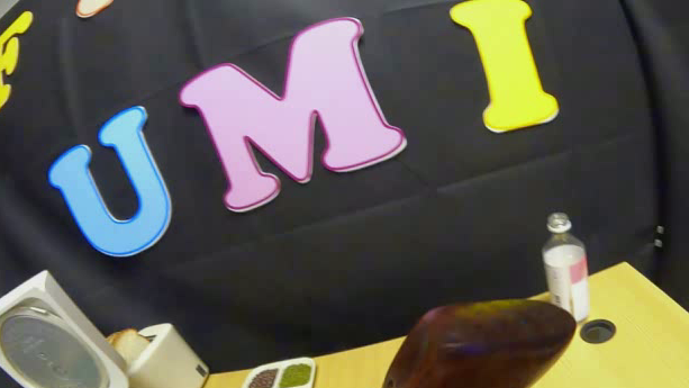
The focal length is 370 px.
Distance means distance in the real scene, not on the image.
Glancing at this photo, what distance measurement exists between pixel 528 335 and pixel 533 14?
76.2cm

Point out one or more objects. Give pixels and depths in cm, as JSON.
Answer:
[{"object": "wooden spoon", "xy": [458, 382], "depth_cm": 5.4}]

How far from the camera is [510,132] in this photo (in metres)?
0.624

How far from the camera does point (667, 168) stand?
58.1 cm

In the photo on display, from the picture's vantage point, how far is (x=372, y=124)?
0.630 metres

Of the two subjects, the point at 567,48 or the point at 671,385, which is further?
the point at 567,48

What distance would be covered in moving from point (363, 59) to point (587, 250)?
0.665 meters

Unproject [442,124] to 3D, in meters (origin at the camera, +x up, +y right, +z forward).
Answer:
(0.147, 0.173, 0.625)

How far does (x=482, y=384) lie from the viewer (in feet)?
0.173

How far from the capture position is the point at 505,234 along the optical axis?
26.17 inches

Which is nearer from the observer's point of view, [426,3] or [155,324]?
[426,3]

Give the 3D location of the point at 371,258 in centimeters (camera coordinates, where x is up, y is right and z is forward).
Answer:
(-14.0, 5.1, 68.2)

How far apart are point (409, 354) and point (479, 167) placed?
0.628 m

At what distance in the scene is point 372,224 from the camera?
66.8cm

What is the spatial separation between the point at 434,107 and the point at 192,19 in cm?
52.6

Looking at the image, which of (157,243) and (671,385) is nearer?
(671,385)

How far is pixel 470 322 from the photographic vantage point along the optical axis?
0.199 ft

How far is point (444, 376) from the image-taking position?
0.178 ft
